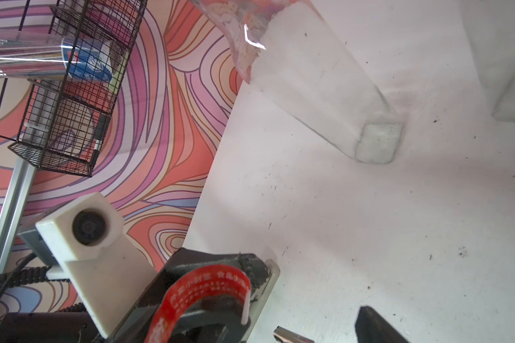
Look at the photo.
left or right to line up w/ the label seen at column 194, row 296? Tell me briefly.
Left, no doubt.
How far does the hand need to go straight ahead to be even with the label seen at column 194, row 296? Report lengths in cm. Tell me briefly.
1.0 centimeters forward.
